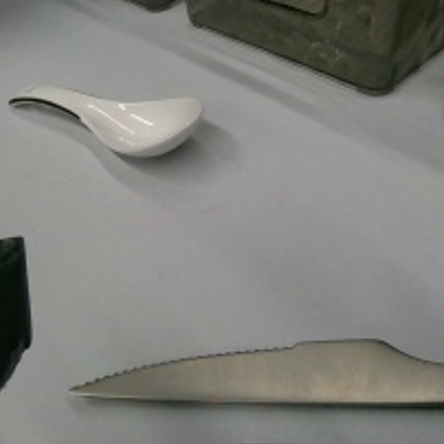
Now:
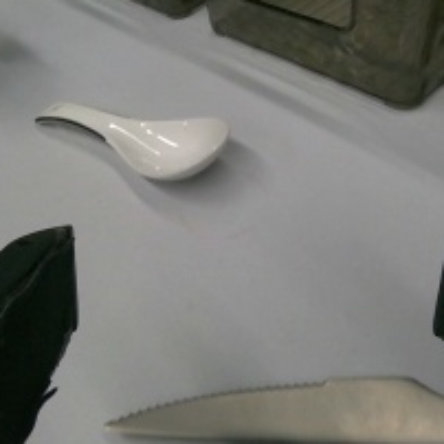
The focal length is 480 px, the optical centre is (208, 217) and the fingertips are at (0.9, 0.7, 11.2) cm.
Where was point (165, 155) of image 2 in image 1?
[138, 133]
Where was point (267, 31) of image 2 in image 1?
[243, 22]
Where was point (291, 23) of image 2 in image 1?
[266, 12]
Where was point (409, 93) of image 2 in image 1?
[381, 80]
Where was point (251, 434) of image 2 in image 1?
[220, 395]
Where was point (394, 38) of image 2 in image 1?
[366, 25]
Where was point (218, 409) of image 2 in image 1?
[187, 373]
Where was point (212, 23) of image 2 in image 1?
[189, 15]
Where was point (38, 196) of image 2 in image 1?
[8, 174]
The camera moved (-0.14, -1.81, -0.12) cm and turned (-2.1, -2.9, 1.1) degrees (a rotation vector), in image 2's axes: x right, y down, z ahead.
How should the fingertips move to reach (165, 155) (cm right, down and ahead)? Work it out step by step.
In image 1: (138, 133)
Lens distortion: small
Corrected for the turn = (138, 133) rotated by (2.1, 2.9, -1.1) degrees = (160, 116)
Shift in y = 116 − 155 = -39 px
Pixels from centre = 116 − 217 = -101 px
Depth = (focal length × move down − pixels from centre × move ahead) / shift = (480 × (-1.81) − (-101) × (-0.12)) / (-39) = (-868.8 − 12.12) / (-39) = -880.92 / (-39) = 22.6 cm
Right of the camera = (x − centre x) × depth / focal length = (165 − 208) × 22.6 / 480 = -2.0 cm
Down from the camera = (y − centre y) × depth / focal length = (155 − 217) × 22.6 / 480 = -2.9 cm
From the fingertips = (right, down, depth) − fingertips = (-2.0, -2.9, 22.6) − (0.9, 0.7, 11.2) = (-2.9, -3.6, 11.4) cm
Between the fingers? no
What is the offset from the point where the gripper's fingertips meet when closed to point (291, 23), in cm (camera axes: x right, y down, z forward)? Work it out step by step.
In image 1: (266, 12)
Lens distortion: small
Corrected for the turn = (266, 12) rotated by (2.1, 2.9, -1.1) degrees = (288, -12)
Shift in y = -12 − 23 = -35 px
Pixels from centre = -12 − 217 = -229 px
Depth = (focal length × move down − pixels from centre × move ahead) / shift = (480 × (-1.81) − (-229) × (-0.12)) / (-35) = (-868.8 − 27.48) / (-35) = -896.28 / (-35) = 25.6 cm
Right of the camera = (x − centre x) × depth / focal length = (291 − 208) × 25.6 / 480 = 4.4 cm
Down from the camera = (y − centre y) × depth / focal length = (23 − 217) × 25.6 / 480 = -10.3 cm
From the fingertips = (right, down, depth) − fingertips = (4.4, -10.3, 25.6) − (0.9, 0.7, 11.2) = (3.5, -11.0, 14.4) cm
Between the fingers? no
